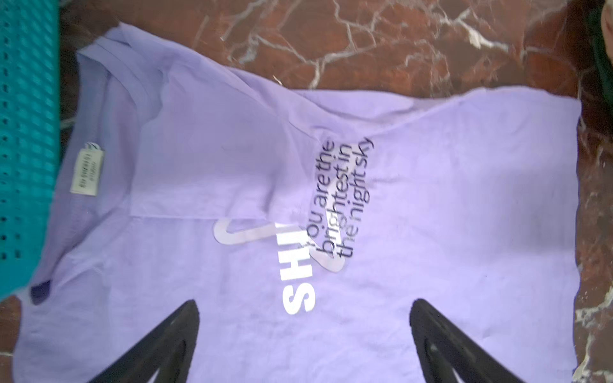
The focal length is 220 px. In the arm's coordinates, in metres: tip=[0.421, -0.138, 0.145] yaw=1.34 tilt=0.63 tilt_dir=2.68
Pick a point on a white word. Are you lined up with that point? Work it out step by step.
White word: pixel (288, 273)
Where the gripper would land if it went straight down: (282, 263)
Offset right in the picture ≈ 0.006 m
Offset up in the picture ≈ -0.010 m
Picture right, in the arm's axes = (cos(yaw), sin(yaw)) = (cos(1.34), sin(1.34)) = (0.229, 0.973)
Picture up, in the arm's axes = (-sin(yaw), cos(yaw)) = (-0.973, 0.229)
Move = offset right × picture right + offset up × picture up = 0.006 × (0.229, 0.973) + (-0.010) × (-0.973, 0.229) = (0.011, 0.004) m
Target = tip + move = (0.421, -0.138) + (0.011, 0.004) = (0.432, -0.134) m
Length of the move = √(0.011² + 0.004²) = 0.012 m
Lined up (within 0.02 m)? 0.012 < 0.02, so yes
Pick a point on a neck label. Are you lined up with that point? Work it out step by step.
Neck label: pixel (87, 172)
Where the gripper would land if it went straight down: (282, 263)
Offset right in the picture ≈ -0.182 m
Offset up in the picture ≈ 0.083 m
Picture right, in the arm's axes = (cos(yaw), sin(yaw)) = (cos(1.34), sin(1.34)) = (0.229, 0.973)
Picture up, in the arm's axes = (-sin(yaw), cos(yaw)) = (-0.973, 0.229)
Move = offset right × picture right + offset up × picture up = -0.182 × (0.229, 0.973) + 0.083 × (-0.973, 0.229) = (-0.122, -0.158) m
Target = tip + move = (0.421, -0.138) + (-0.122, -0.158) = (0.299, -0.296) m
Length of the move = √((-0.122)² + (-0.158)²) = 0.200 m
Lined up (within 0.02 m)? 0.200 ≥ 0.02, so no
